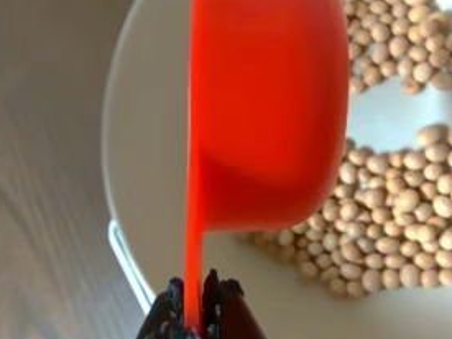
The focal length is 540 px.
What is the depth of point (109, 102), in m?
0.197
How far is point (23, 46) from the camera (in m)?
0.416
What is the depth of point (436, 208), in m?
0.178
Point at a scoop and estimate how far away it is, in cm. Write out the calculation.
Location: (267, 45)
Edges: (189, 137), (342, 140)
Apparent size = sqrt((342 - 189)^2 + (140 - 137)^2) = 153 px
Actual size ≈ 2.8 cm
Depth = focal length * actual size / apparent size = 540 * 2.8 / 153 = 9.9 cm
